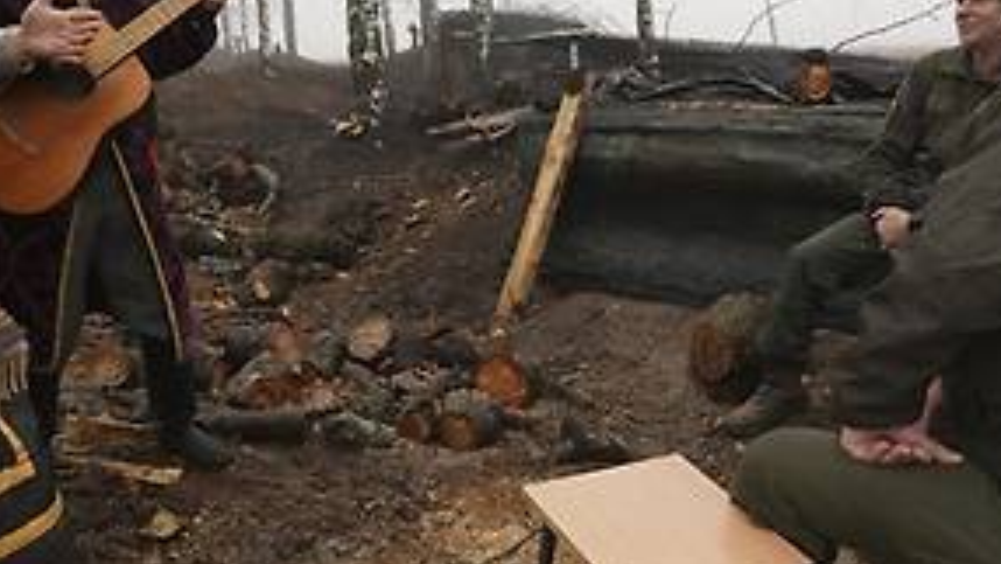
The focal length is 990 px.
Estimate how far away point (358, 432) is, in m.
4.285
